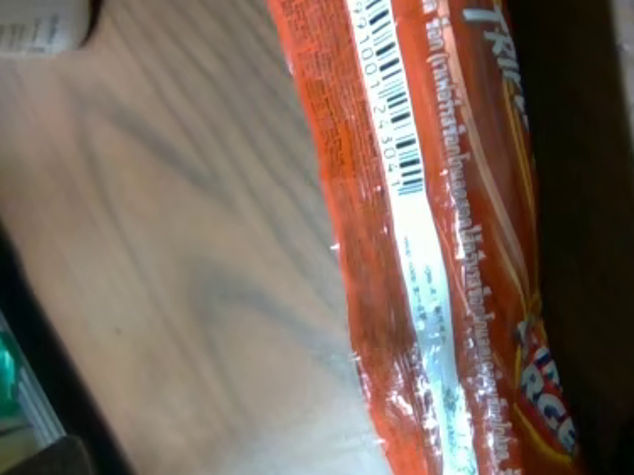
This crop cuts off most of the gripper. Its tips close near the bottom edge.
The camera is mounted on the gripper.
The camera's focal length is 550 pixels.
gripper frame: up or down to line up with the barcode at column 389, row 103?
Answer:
up
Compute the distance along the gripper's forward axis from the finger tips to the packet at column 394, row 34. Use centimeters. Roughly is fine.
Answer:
1 centimetre
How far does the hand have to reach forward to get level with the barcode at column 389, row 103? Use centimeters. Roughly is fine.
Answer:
1 centimetre
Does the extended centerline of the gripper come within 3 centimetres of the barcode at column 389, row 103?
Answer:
nope
